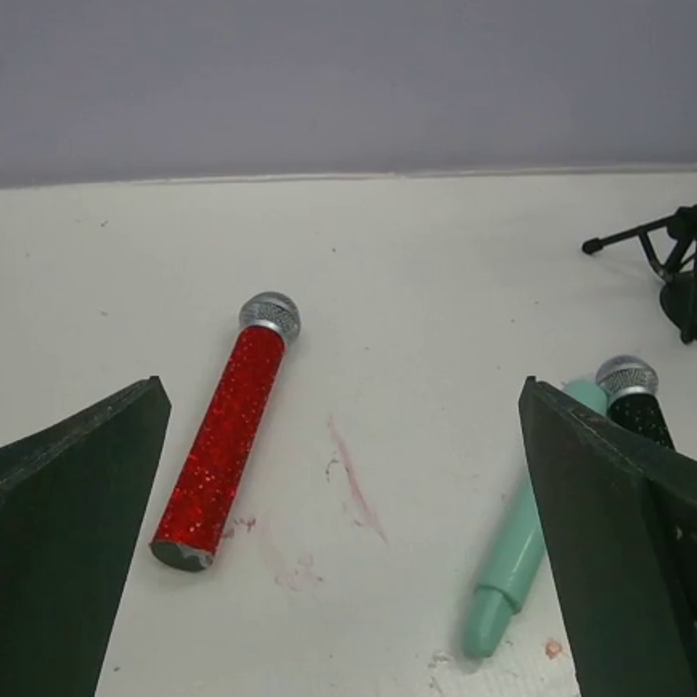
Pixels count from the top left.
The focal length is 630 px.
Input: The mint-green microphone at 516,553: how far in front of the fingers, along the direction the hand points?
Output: ~6.2 centimeters
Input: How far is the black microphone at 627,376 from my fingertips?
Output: ~43.1 centimeters
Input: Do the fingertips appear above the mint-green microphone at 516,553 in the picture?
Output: yes
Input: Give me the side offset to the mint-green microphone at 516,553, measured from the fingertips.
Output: 10.1 centimeters to the right
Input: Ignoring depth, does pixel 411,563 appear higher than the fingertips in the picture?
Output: no
